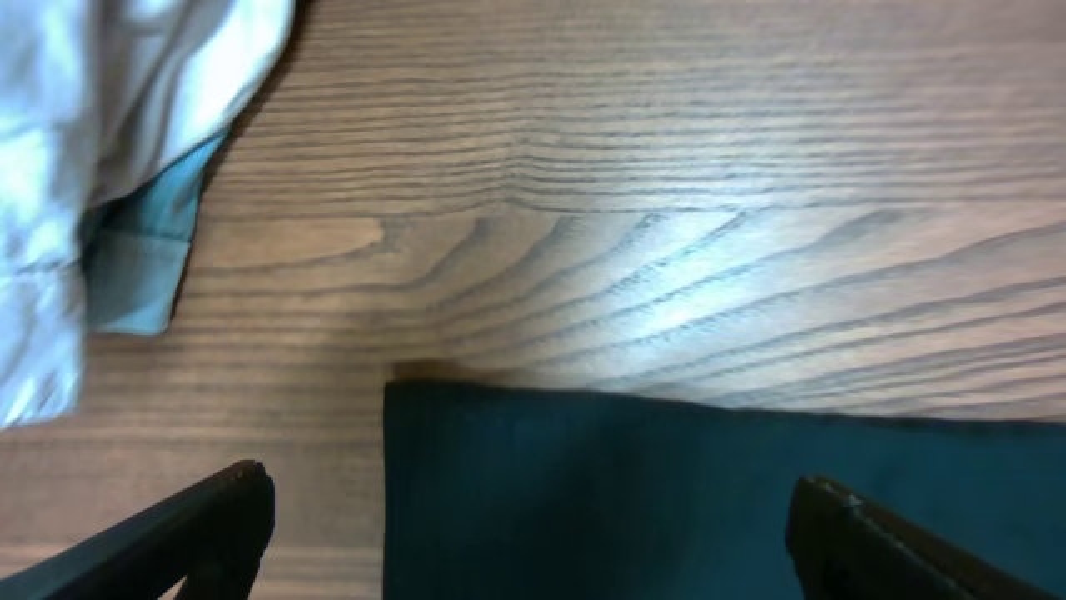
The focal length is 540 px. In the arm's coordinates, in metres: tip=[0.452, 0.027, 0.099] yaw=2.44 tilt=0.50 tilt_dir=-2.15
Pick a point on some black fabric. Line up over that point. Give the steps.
Black fabric: pixel (568, 494)
Spot straight below the gripper: (548, 404)
Offset right in the picture ≈ 0.007 m
Offset up in the picture ≈ -0.032 m
Picture right, in the arm's axes = (cos(yaw), sin(yaw)) = (cos(2.44), sin(2.44)) = (-0.764, 0.645)
Picture up, in the arm's axes = (-sin(yaw), cos(yaw)) = (-0.645, -0.764)
Move = offset right × picture right + offset up × picture up = 0.007 × (-0.764, 0.645) + (-0.032) × (-0.645, -0.764) = (0.015, 0.029) m
Target = tip + move = (0.452, 0.027) + (0.015, 0.029) = (0.467, 0.056) m
Distance to move = √(0.015² + 0.029²) = 0.033 m
Lined up before moving (within 0.02 m)? 0.033 ≥ 0.02, so no
